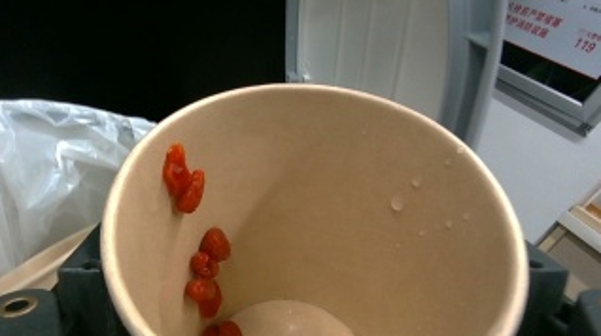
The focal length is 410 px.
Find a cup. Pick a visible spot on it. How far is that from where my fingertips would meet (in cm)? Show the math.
Where the fingertips would meet: pixel (288, 218), depth ≈ 11.2 cm
Cup: pixel (356, 202), depth ≈ 11.6 cm
Ahead = object depth - fingertip depth = 11.6 - 11.2 = 0.4 cm
Right of the fingertips ≈ 1.9 cm
Down from the fingertips ≈ -0.4 cm
Total distance = √(ahead² + right² + down²) = √(0.4² + 1.9² + (-0.4)²) = 2.0 cm
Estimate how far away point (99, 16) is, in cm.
105.1
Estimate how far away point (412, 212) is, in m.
0.096
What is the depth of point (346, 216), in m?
0.122
